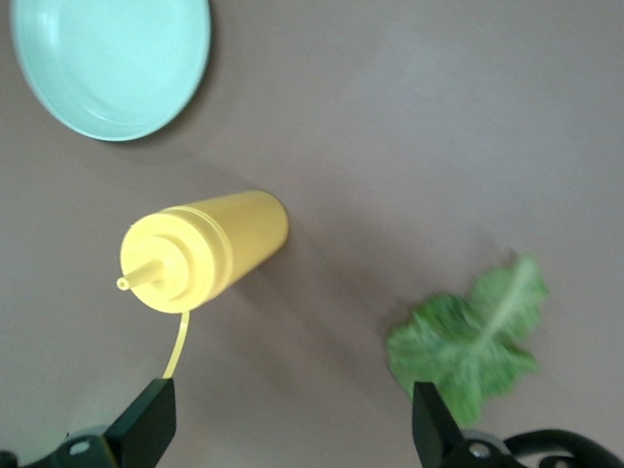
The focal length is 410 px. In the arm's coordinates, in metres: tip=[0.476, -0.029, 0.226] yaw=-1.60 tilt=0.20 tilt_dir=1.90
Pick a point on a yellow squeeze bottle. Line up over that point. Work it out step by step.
Yellow squeeze bottle: pixel (186, 251)
Spot straight below the gripper: (355, 261)
Error right in the image ≈ -0.078 m
Error up in the image ≈ 0.043 m
Image right, in the arm's axes = (cos(yaw), sin(yaw)) = (cos(-1.60), sin(-1.60)) = (-0.029, -1.000)
Image up, in the arm's axes = (-sin(yaw), cos(yaw)) = (1.000, -0.029)
Move = error right × image right + error up × image up = -0.078 × (-0.029, -1.000) + 0.043 × (1.000, -0.029) = (0.045, 0.077) m
Target = tip + move = (0.476, -0.029) + (0.045, 0.077) = (0.521, 0.048) m
Distance to move = √(0.045² + 0.077²) = 0.089 m
Already lined up (within 0.02 m)? 0.089 ≥ 0.02, so no
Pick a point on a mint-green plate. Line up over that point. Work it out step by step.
Mint-green plate: pixel (114, 60)
Spot straight below the gripper: (355, 261)
Error right in the image ≈ -0.236 m
Error up in the image ≈ 0.194 m
Image right, in the arm's axes = (cos(yaw), sin(yaw)) = (cos(-1.60), sin(-1.60)) = (-0.029, -1.000)
Image up, in the arm's axes = (-sin(yaw), cos(yaw)) = (1.000, -0.029)
Move = error right × image right + error up × image up = -0.236 × (-0.029, -1.000) + 0.194 × (1.000, -0.029) = (0.201, 0.230) m
Target = tip + move = (0.476, -0.029) + (0.201, 0.230) = (0.677, 0.201) m
Distance to move = √(0.201² + 0.230²) = 0.305 m
Already lined up (within 0.02 m)? 0.305 ≥ 0.02, so no
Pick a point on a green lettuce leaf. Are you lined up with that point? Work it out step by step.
Green lettuce leaf: pixel (455, 344)
Spot straight below the gripper: (355, 261)
Error right in the image ≈ 0.091 m
Error up in the image ≈ -0.069 m
Image right, in the arm's axes = (cos(yaw), sin(yaw)) = (cos(-1.60), sin(-1.60)) = (-0.029, -1.000)
Image up, in the arm's axes = (-sin(yaw), cos(yaw)) = (1.000, -0.029)
Move = error right × image right + error up × image up = 0.091 × (-0.029, -1.000) + (-0.069) × (1.000, -0.029) = (-0.072, -0.089) m
Target = tip + move = (0.476, -0.029) + (-0.072, -0.089) = (0.404, -0.118) m
Distance to move = √((-0.072)² + (-0.089)²) = 0.114 m
Lined up (within 0.02 m)? 0.114 ≥ 0.02, so no
